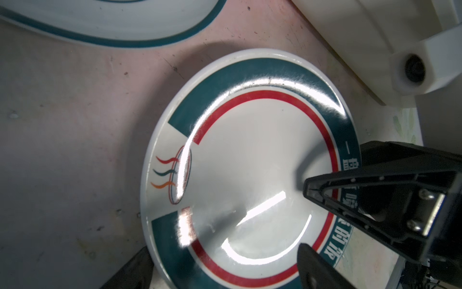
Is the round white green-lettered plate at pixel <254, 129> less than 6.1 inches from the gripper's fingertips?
yep
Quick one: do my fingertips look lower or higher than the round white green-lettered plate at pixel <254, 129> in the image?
lower
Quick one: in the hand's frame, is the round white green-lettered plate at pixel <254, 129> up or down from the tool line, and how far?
up 1.8 inches
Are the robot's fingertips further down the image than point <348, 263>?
nope
